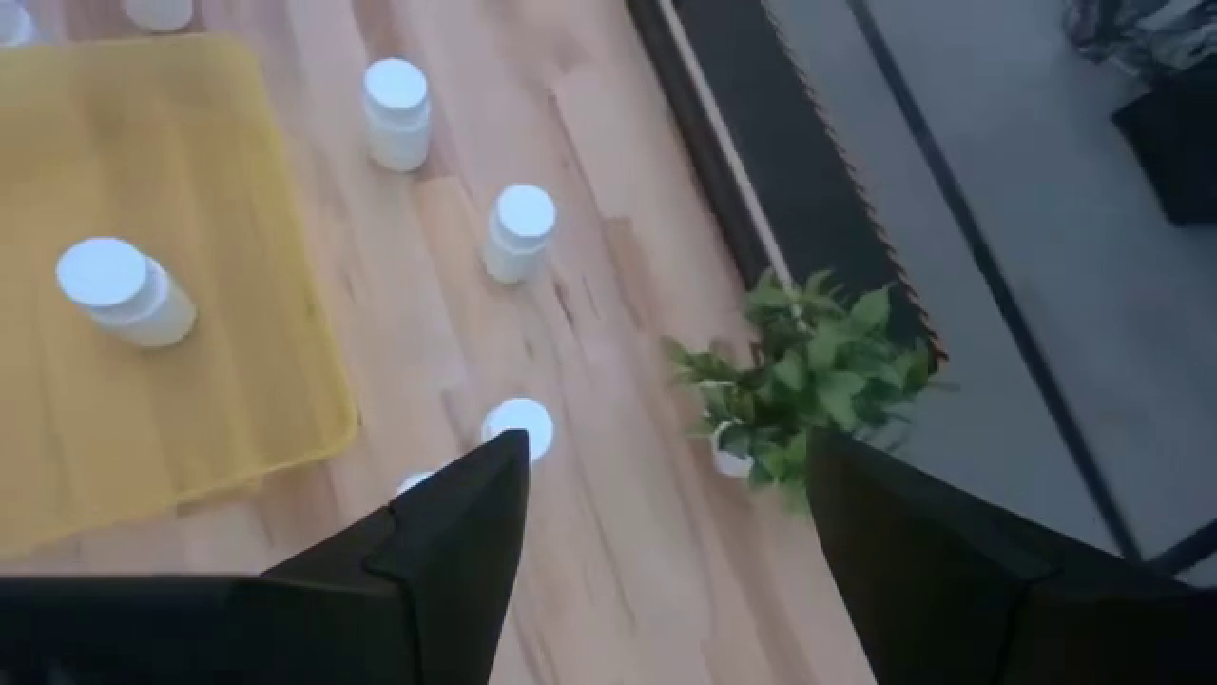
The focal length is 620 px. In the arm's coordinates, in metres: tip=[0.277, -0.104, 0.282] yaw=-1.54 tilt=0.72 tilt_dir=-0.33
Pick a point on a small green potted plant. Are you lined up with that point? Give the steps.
Small green potted plant: pixel (809, 381)
Going straight down, the gripper lands at: (485, 515)
Error right in the picture: about 0.151 m
Error up in the picture: about 0.065 m
Picture right, in the arm's axes = (cos(yaw), sin(yaw)) = (cos(-1.54), sin(-1.54)) = (0.031, -1.000)
Picture up, in the arm's axes = (-sin(yaw), cos(yaw)) = (1.000, 0.031)
Move = error right * picture right + error up * picture up = 0.151 * (0.031, -1.000) + 0.065 * (1.000, 0.031) = (0.070, -0.149) m
Goal = tip + move = (0.277, -0.104) + (0.070, -0.149) = (0.347, -0.253) m
Distance to move = sqrt(0.070^2 + (-0.149)^2) = 0.165 m
Lined up (within 0.02 m)? 0.165 >= 0.02, so no
